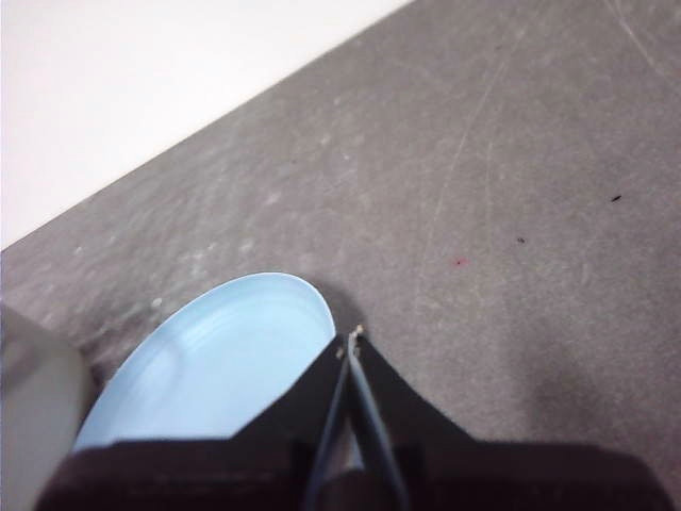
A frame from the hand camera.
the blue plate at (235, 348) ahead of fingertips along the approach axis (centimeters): 17.7
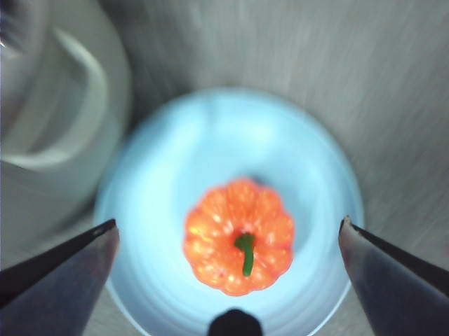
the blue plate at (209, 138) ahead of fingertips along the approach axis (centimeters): 15.1
